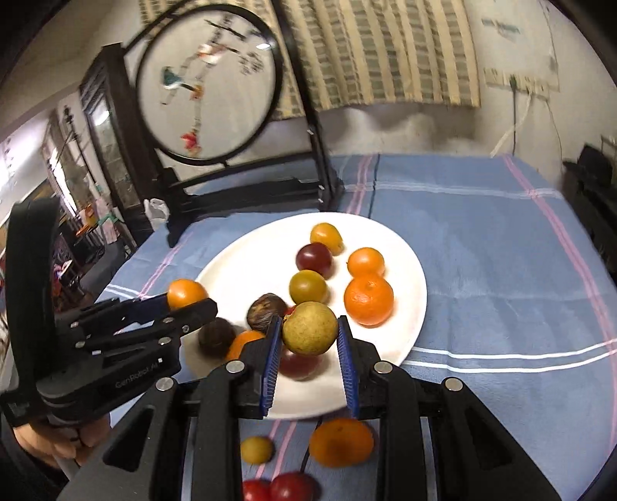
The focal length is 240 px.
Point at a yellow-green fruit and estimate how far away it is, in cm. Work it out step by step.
Position in the image: (310, 328)
Opposite edges: (282, 329), (338, 329)
Size in pixels = 338 - 282 = 56 px
Actual size ≈ 2.6 cm
Distance from the camera = focal length * actual size / size in pixels = 240 * 2.6 / 56 = 11.1 cm
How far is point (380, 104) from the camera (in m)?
0.765
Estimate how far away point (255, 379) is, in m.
0.080
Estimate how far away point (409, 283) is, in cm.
21.0
